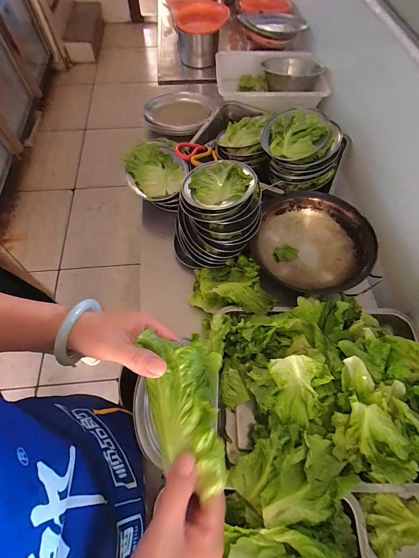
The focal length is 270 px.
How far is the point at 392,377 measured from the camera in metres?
0.434

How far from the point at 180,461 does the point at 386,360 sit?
36.6cm

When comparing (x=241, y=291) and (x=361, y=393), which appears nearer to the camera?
(x=361, y=393)

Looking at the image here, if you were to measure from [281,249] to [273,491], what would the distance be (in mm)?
451

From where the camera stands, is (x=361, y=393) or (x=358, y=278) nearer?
(x=361, y=393)

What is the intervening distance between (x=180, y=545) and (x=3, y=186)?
223.3 centimetres

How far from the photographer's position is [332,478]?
39.6cm

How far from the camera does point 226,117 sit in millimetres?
859

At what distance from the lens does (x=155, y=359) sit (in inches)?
10.20

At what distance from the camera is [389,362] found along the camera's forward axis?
432 millimetres

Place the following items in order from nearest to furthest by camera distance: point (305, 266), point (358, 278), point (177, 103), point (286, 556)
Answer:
1. point (286, 556)
2. point (358, 278)
3. point (305, 266)
4. point (177, 103)

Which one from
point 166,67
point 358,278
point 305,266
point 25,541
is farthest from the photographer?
point 166,67

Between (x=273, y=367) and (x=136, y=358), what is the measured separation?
257mm

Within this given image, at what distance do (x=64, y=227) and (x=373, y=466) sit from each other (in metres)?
1.942

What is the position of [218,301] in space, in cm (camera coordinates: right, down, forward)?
(1.8, 4.6, 55.3)

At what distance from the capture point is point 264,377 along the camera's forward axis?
0.443 metres

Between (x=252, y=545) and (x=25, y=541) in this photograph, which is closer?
(x=25, y=541)

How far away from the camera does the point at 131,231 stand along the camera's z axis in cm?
161.6

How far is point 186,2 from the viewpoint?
1.009m

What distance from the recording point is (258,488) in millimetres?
387

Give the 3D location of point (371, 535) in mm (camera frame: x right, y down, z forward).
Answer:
(236, 373, 396)

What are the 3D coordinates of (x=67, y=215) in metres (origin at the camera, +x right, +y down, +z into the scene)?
(-0.927, -0.418, 1.783)

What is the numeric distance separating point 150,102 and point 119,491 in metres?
0.942
